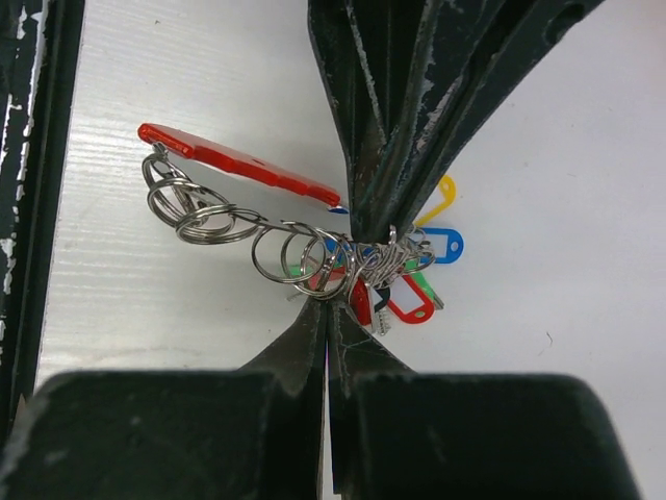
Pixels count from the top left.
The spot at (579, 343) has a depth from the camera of 0.29 m.
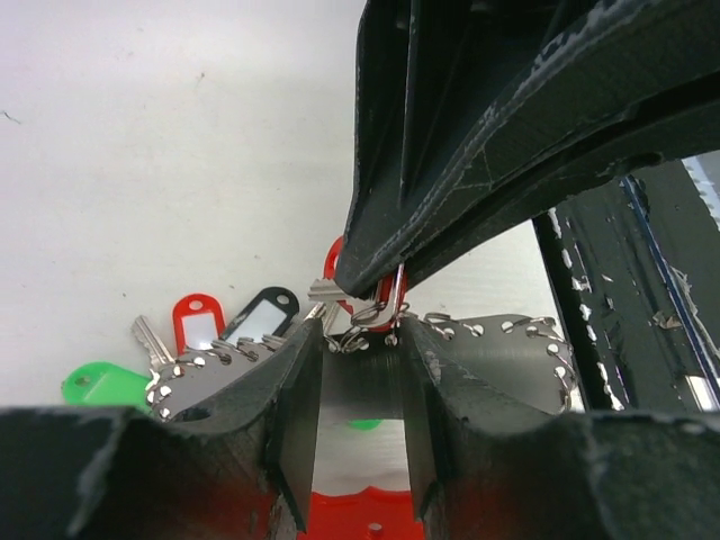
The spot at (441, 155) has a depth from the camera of 0.10 m.
